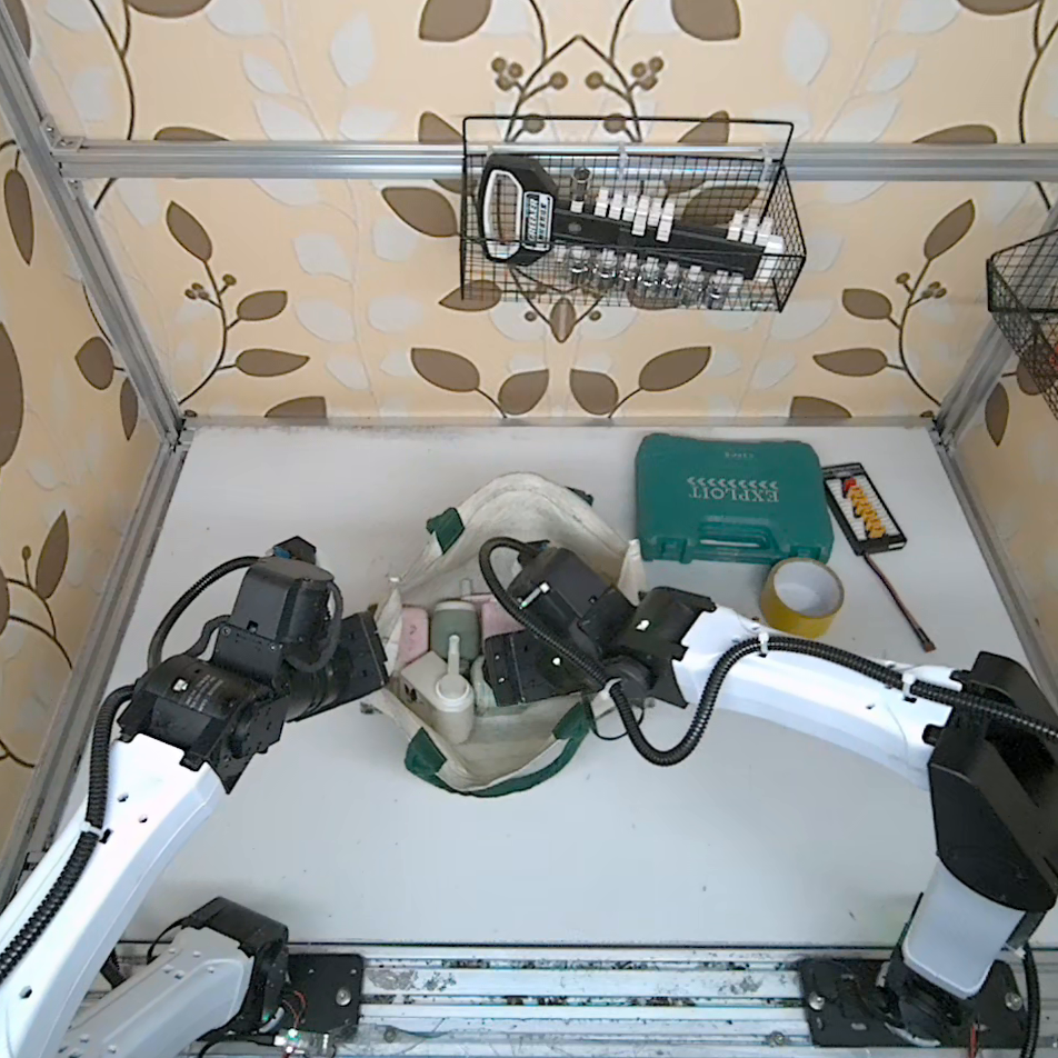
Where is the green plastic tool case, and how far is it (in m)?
(701, 500), 1.067 m
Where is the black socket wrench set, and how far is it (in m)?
(609, 242), 0.866 m
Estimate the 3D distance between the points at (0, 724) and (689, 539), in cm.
80.6
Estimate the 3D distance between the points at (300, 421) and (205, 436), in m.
0.141
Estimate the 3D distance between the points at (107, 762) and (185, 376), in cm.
83.5
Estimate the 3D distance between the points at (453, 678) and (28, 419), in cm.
56.4
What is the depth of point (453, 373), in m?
1.191
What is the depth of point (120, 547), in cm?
114.3
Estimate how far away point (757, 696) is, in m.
0.541
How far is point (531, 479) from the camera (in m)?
0.847
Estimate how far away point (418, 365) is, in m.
1.181
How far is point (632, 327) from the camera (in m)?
1.123
